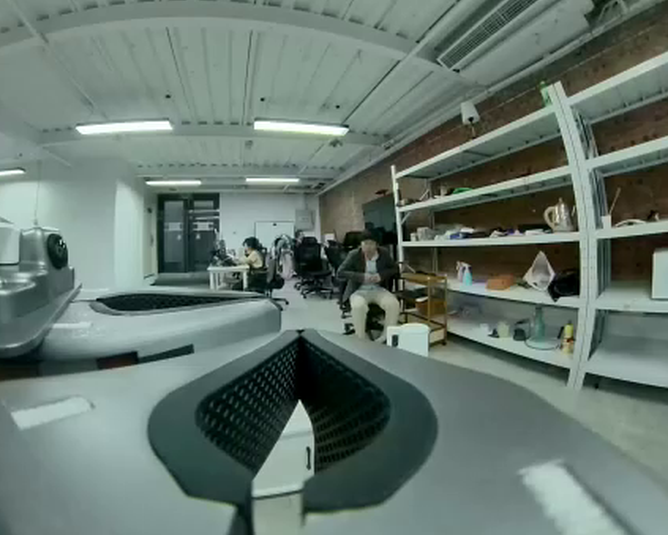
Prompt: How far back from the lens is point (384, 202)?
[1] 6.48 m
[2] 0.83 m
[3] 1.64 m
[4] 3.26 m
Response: 4

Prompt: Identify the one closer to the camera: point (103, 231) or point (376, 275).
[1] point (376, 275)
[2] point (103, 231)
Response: 1

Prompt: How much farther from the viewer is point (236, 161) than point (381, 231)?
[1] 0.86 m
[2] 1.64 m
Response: 1

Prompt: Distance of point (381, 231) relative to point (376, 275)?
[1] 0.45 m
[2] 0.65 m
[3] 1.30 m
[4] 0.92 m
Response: 3

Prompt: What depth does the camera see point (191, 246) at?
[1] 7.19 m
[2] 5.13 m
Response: 2

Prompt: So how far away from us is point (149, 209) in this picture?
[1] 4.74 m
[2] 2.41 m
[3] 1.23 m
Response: 1

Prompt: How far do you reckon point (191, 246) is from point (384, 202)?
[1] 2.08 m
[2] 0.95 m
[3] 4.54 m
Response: 3

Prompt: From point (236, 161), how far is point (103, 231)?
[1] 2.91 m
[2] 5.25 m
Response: 1

